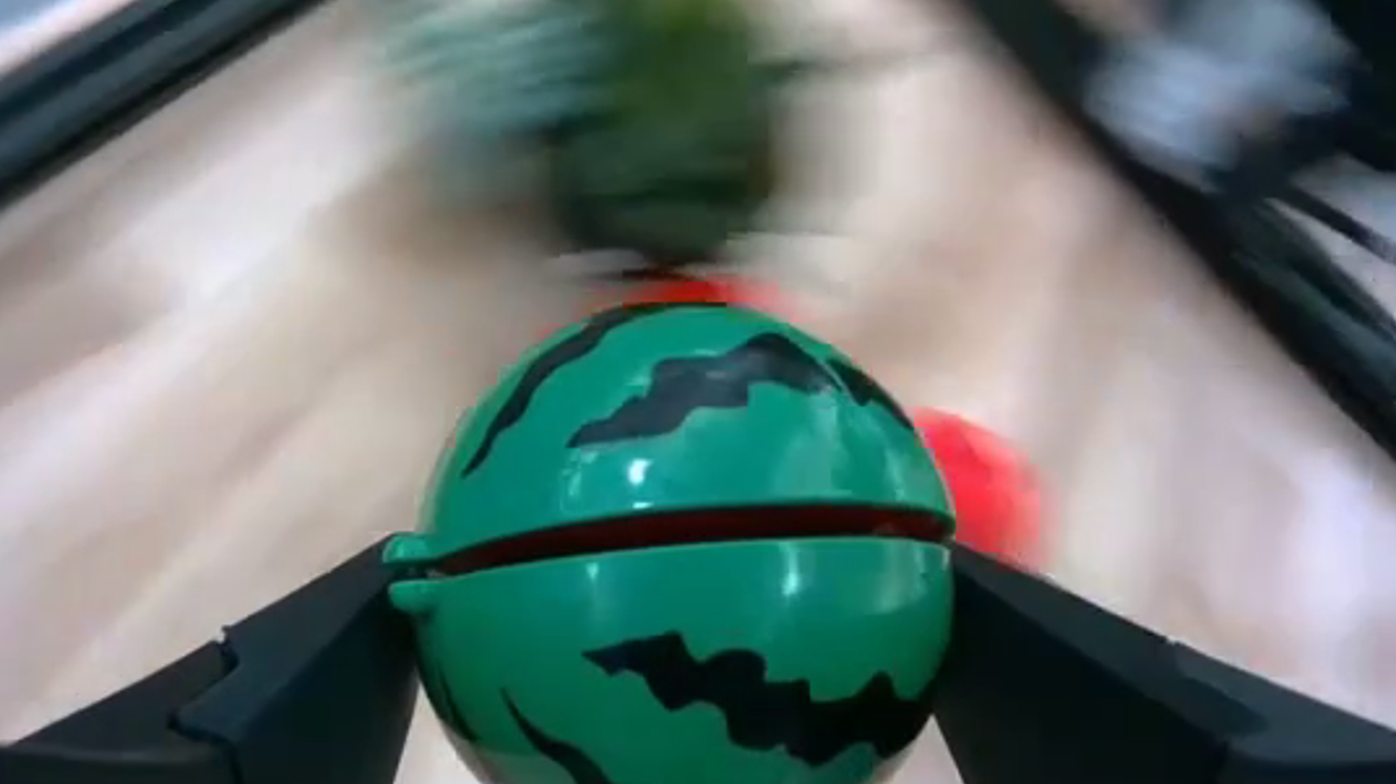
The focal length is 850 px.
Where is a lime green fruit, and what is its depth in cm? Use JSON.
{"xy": [675, 595], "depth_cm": 7.4}
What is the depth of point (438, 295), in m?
0.276
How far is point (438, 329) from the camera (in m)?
0.272
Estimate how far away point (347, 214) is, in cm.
27.3
